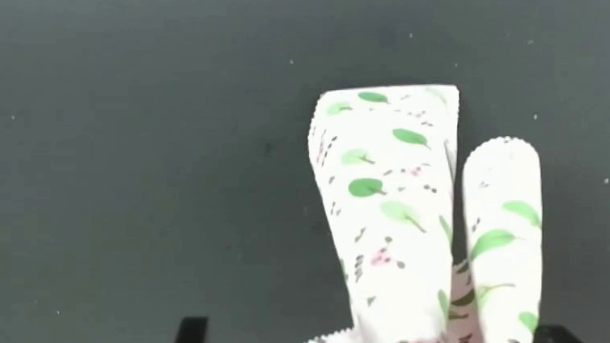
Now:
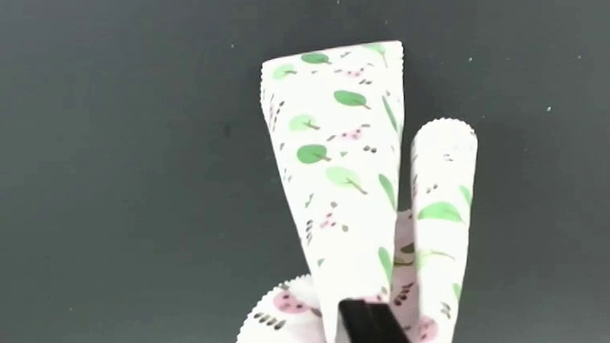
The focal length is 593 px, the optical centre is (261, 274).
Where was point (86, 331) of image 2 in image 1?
[73, 340]
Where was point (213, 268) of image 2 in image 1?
[225, 294]
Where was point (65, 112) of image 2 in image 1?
[102, 102]
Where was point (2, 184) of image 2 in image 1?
[19, 166]
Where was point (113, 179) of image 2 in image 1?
[138, 181]
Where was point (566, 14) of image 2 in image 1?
out of view
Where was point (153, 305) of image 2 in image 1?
[151, 323]
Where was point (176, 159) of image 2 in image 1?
[210, 171]
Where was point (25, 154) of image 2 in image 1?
[50, 139]
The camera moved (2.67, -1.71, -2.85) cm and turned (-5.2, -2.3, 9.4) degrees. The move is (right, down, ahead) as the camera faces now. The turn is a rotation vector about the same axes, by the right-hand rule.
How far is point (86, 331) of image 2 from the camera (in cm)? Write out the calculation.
Match in image 1: (73, 340)
Lens distortion: small
Corrected for the turn = (73, 340) rotated by (5.2, 2.3, -9.4) degrees = (109, 313)
Parallax in x = 109 - 86 = 23 px
Pixels from centre = 109 - 261 = -152 px
Depth = (focal length · move right - pixels from centre · move ahead) / parallax = (593 · 2.67 - (-152) · (-2.85)) / 23 = (1583.31 - 433.2) / 23 = 1150.11 / 23 = 50.0 cm
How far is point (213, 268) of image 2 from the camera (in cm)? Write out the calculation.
Match in image 1: (225, 294)
Lens distortion: small
Corrected for the turn = (225, 294) rotated by (5.2, 2.3, -9.4) degrees = (248, 244)
Parallax in x = 248 - 213 = 35 px
Pixels from centre = 248 - 261 = -13 px
Depth = (focal length · move right - pixels from centre · move ahead) / parallax = (593 · 2.67 - (-13) · (-2.85)) / 35 = (1583.31 - 37.05) / 35 = 1546.26 / 35 = 44.2 cm
